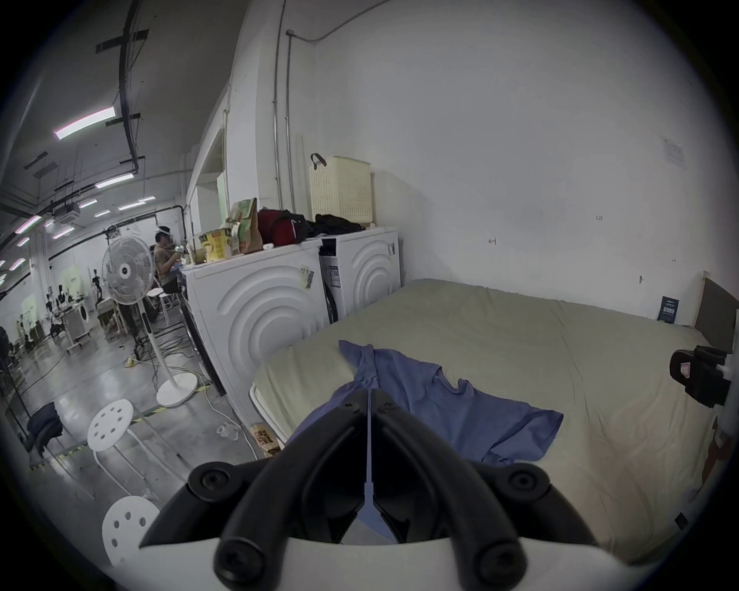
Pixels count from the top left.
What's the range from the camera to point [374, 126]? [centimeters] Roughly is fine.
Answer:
roughly 136 cm
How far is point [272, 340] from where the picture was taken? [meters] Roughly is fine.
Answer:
roughly 0.80 m
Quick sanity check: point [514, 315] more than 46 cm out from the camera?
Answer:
yes
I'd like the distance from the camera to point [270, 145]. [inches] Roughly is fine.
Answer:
roughly 55 in
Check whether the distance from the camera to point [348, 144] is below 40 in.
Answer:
no
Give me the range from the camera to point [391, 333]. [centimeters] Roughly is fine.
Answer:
roughly 77 cm
